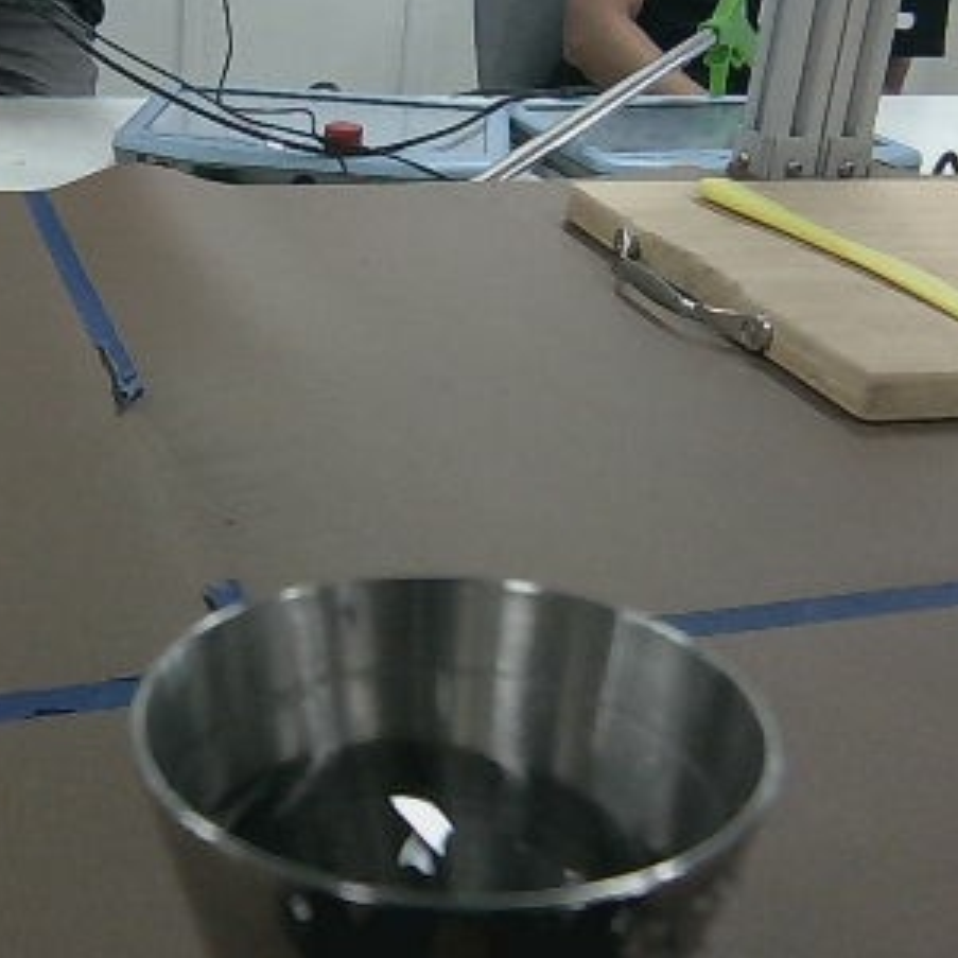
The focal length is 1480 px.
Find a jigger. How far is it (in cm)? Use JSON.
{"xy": [456, 806], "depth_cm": 17.1}
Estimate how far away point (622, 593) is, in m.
0.375
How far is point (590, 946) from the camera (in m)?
0.139
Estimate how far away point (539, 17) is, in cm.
196.3
